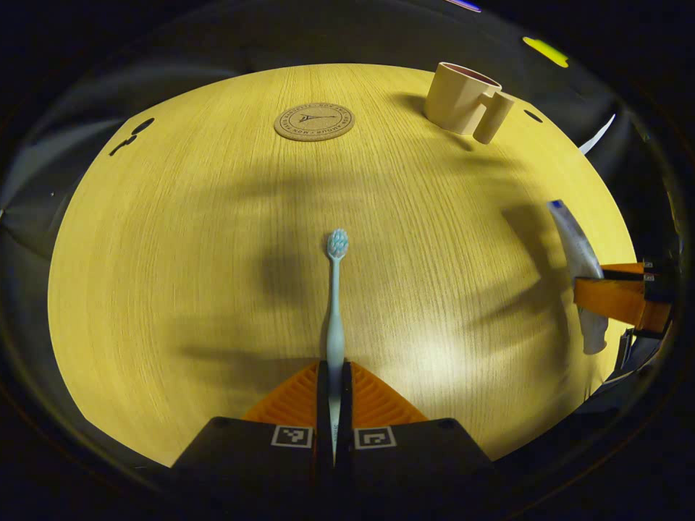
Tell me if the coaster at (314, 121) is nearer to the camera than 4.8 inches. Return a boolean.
False
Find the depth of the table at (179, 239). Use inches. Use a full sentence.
The table at (179, 239) is at a depth of 6.1 inches.
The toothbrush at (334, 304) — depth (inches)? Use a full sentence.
Along the camera's viewing axis, the toothbrush at (334, 304) is 5.6 inches out.
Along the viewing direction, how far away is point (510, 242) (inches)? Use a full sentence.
Point (510, 242) has a depth from the camera of 6.9 inches.
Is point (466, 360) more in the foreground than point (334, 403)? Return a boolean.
False
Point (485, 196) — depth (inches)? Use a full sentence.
Looking through the camera, point (485, 196) is about 7.5 inches away.
